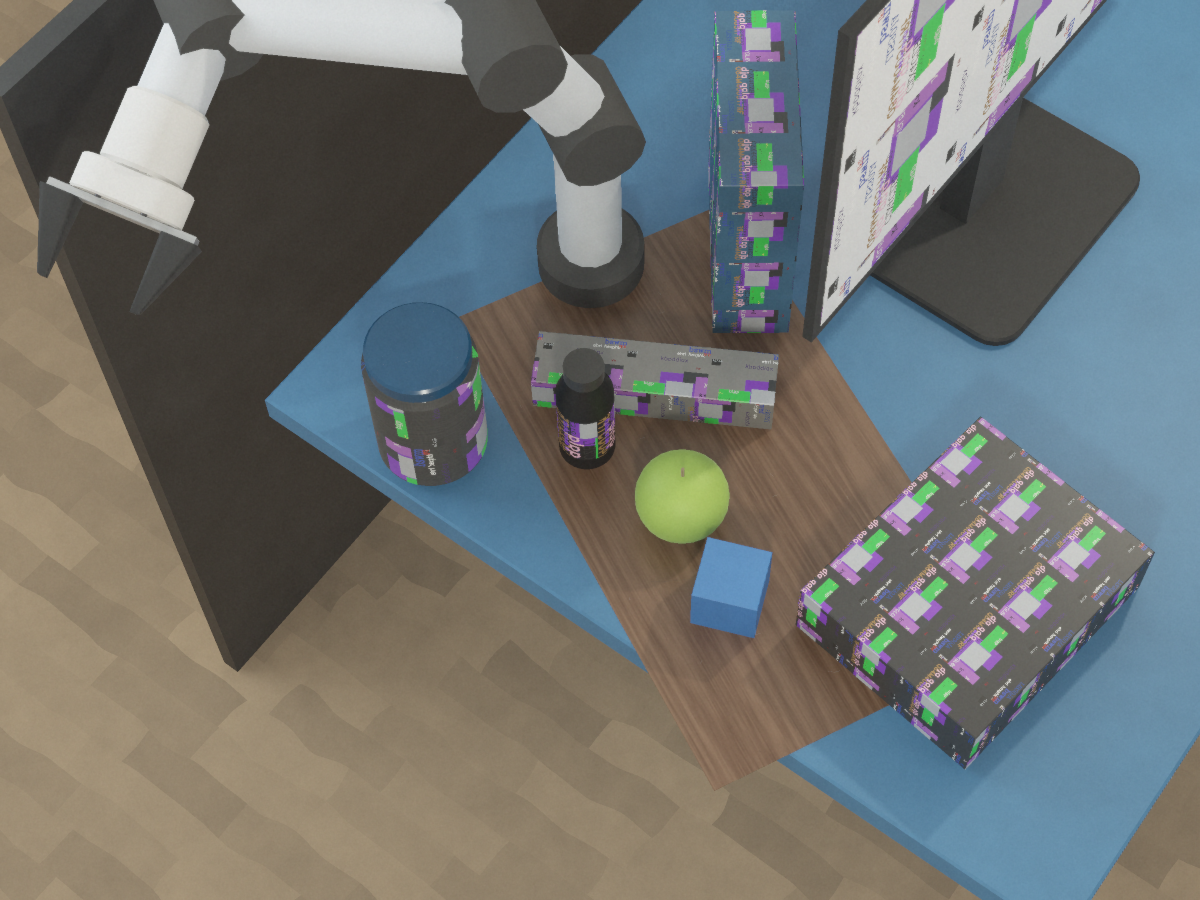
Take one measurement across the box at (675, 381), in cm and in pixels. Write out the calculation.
Physical span ≈ 18.4 cm
Opposite edges: (533, 367), (774, 391)
Apparent span = √((774 - 533)² + (391 - 367)²) = 242 px
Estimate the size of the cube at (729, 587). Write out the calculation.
Physical span ≈ 6.3 cm
Opposite edges: (720, 629), (740, 545)
Apparent span = √((740 - 720)² + (629 - 545)²) = 86 px
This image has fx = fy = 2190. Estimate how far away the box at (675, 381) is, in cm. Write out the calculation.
Depth = focal length × physical span / apparent span = 2190 × 18.4 / 242 = 166.5 cm
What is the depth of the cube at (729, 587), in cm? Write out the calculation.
Depth = focal length × physical span / apparent span = 2190 × 6.3 / 86 = 160.4 cm
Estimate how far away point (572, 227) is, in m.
1.675
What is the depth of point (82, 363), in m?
2.636
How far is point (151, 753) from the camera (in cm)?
239.1
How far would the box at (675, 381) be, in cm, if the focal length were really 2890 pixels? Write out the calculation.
Depth = focal length × physical span / apparent span = 2890 × 18.4 / 242 = 219.7 cm
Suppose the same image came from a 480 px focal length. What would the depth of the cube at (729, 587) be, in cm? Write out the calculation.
Depth = focal length × physical span / apparent span = 480 × 6.3 / 86 = 35.2 cm
